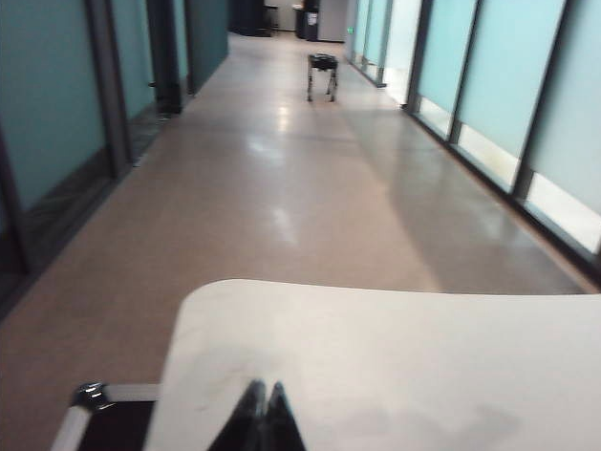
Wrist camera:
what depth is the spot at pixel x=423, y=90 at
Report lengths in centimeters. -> Approx. 450.5 centimeters.
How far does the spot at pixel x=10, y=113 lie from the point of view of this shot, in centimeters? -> Approx. 160.6 centimeters.
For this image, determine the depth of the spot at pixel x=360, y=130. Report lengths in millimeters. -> Approx. 4096 millimeters.
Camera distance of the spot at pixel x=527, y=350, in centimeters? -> Approx. 35.9 centimeters.
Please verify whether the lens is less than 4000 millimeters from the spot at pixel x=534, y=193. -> Yes.
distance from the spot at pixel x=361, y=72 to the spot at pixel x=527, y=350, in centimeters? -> Approx. 704.3 centimeters.
